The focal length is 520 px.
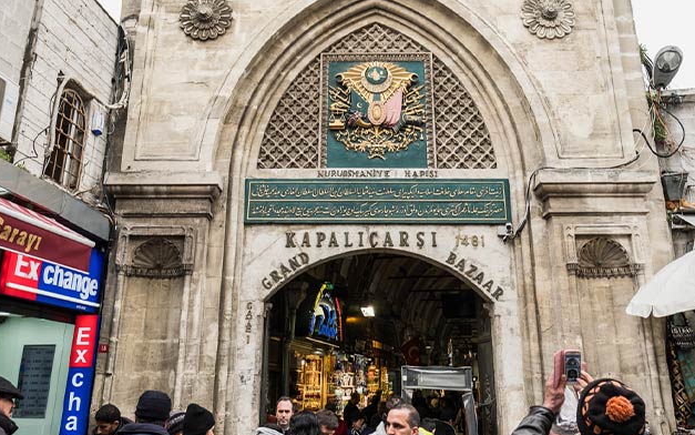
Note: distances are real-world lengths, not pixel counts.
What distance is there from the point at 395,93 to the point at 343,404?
6.77 m

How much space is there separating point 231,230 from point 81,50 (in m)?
3.08

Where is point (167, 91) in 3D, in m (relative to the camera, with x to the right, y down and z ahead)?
(-2.60, -1.83, 7.82)

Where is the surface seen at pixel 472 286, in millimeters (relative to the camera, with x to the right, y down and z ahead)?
(1727, 954, 7078)

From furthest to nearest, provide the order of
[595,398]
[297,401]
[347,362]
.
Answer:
[347,362] > [297,401] > [595,398]

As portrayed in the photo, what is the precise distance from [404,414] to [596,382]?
1346mm

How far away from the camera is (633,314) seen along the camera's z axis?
572cm

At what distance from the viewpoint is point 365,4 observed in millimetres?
8326

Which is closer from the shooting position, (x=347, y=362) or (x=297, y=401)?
(x=297, y=401)

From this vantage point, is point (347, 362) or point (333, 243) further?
point (347, 362)

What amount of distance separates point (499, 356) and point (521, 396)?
1.85 feet

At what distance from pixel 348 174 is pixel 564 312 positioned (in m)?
3.50

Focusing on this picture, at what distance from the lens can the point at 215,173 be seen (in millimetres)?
7234

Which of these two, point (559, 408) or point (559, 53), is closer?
point (559, 408)

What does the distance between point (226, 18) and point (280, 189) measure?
9.14 ft

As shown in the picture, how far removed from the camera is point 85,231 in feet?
21.9

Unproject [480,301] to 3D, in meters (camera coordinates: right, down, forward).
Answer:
(2.13, 1.34, 8.23)

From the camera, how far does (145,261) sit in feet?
23.5

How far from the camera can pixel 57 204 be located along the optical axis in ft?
20.0

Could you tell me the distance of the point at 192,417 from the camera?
3.46 m

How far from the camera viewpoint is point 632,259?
6.63 meters

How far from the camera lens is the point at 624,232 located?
671cm

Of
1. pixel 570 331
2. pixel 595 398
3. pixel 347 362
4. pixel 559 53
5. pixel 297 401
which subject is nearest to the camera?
pixel 595 398
